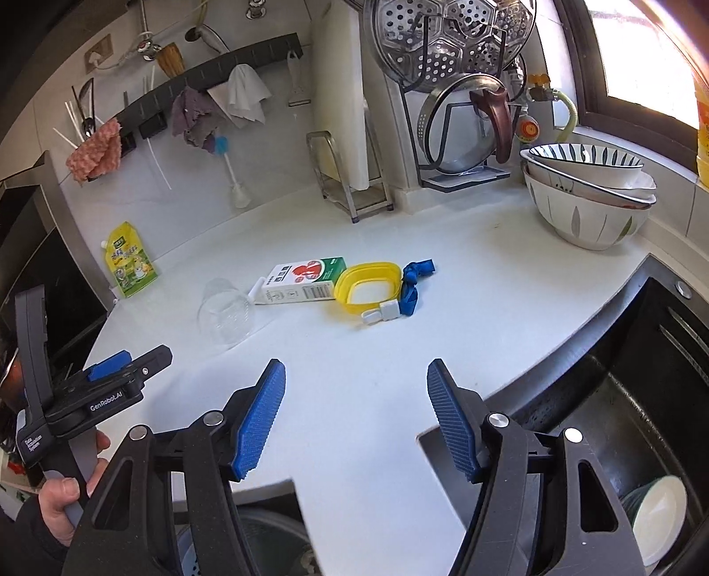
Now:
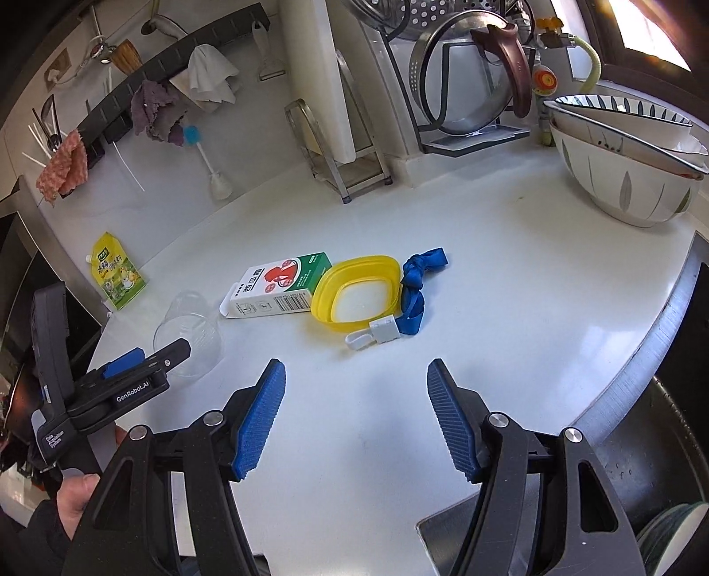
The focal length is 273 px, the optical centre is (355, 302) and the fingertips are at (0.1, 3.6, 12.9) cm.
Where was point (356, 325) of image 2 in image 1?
[368, 306]
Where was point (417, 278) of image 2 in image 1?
[413, 276]
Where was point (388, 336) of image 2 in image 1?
[391, 315]
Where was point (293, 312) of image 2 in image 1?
[315, 299]
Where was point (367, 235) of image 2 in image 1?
[372, 249]
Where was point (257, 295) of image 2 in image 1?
[287, 284]
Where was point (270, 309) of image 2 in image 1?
[296, 297]
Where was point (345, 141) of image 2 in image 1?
[362, 171]
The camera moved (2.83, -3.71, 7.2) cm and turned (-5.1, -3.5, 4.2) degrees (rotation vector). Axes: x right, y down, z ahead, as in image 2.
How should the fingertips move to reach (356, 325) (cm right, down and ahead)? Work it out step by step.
In image 1: (368, 306)
Lens distortion: small
With the camera's turn undone = (368, 306) rotated by (5.1, 3.5, -4.2) degrees = (384, 280)
Shift in y = 280 - 325 = -45 px
Pixels from centre = 280 - 302 = -22 px
Depth = (focal length * move down - pixels from centre * move ahead) / shift = (273 * (-3.71) - (-22) * 7.2) / (-45) = (-1012.83 - (-158.4)) / (-45) = -854.43 / (-45) = 19.0 cm
Right of the camera = (x - centre x) * depth / focal length = (356 - 355) * 19.0 / 273 = 0.1 cm
Down from the camera = (y - centre y) * depth / focal length = (325 - 302) * 19.0 / 273 = 1.6 cm
From the fingertips = (right, down, depth) - fingertips = (0.1, 1.6, 19.0) - (0.1, 3.6, 12.9) = (0.0, -2.0, 6.1) cm
If I closed now, would that point be between the fingertips? no
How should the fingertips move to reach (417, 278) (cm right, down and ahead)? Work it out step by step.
In image 1: (413, 276)
Lens distortion: small
With the camera's turn undone = (413, 276) rotated by (5.1, 3.5, -4.2) degrees = (429, 246)
Shift in y = 246 - 278 = -32 px
Pixels from centre = 246 - 302 = -56 px
Depth = (focal length * move down - pixels from centre * move ahead) / shift = (273 * (-3.71) - (-56) * 7.2) / (-32) = (-1012.83 - (-403.2)) / (-32) = -609.63 / (-32) = 19.1 cm
Right of the camera = (x - centre x) * depth / focal length = (417 - 355) * 19.1 / 273 = 4.3 cm
Down from the camera = (y - centre y) * depth / focal length = (278 - 302) * 19.1 / 273 = -1.7 cm
From the fingertips = (right, down, depth) - fingertips = (4.3, -1.7, 19.1) - (0.1, 3.6, 12.9) = (4.2, -5.3, 6.2) cm
If I closed now, would that point be between the fingertips? no
